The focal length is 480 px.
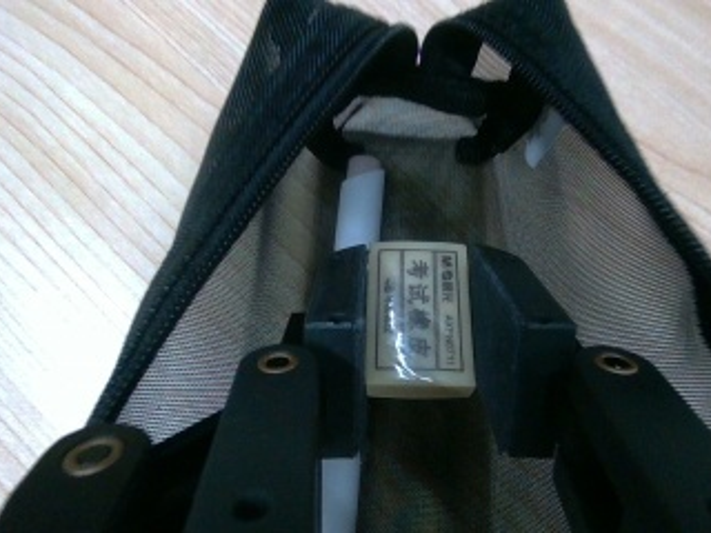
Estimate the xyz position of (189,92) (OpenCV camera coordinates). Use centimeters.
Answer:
(-5.5, -5.8, 16.1)

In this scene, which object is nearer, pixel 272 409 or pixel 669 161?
pixel 272 409

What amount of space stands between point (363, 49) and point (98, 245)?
112 millimetres

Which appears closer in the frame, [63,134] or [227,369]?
[227,369]

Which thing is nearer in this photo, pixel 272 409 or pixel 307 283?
pixel 272 409

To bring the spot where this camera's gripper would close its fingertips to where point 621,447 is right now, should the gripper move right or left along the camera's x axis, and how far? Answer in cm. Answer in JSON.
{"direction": "right", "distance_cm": 1.8}

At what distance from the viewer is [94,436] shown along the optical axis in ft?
0.201

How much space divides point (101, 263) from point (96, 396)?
0.128 feet

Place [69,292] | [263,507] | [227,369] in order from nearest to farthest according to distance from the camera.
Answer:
[263,507] → [227,369] → [69,292]

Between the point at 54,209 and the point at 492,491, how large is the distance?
0.504 ft

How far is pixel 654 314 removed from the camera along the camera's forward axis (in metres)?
0.127

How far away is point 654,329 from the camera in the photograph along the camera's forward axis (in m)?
0.125

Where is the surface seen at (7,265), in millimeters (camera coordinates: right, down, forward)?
(-105, 0, 148)

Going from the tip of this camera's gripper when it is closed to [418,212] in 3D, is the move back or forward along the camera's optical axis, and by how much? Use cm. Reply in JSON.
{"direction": "forward", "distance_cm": 3.6}

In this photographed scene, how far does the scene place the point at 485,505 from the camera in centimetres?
12.7

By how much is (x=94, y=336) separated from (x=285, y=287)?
2.24 inches

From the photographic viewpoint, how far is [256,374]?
0.225ft

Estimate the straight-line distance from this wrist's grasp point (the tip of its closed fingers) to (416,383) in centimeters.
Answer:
2.8

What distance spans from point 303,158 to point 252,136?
0.068 meters

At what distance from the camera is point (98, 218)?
151 mm

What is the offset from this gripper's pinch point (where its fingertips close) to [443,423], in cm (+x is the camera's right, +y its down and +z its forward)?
(1.2, 3.7, 2.1)

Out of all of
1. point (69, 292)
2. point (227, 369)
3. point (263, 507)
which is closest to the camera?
point (263, 507)

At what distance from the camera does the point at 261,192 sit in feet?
0.274

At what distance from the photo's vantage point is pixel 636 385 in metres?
0.064

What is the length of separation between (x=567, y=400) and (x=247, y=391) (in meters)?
0.047

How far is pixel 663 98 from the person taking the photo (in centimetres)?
15.6

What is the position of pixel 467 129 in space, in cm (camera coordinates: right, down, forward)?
(3.6, -4.4, 15.5)
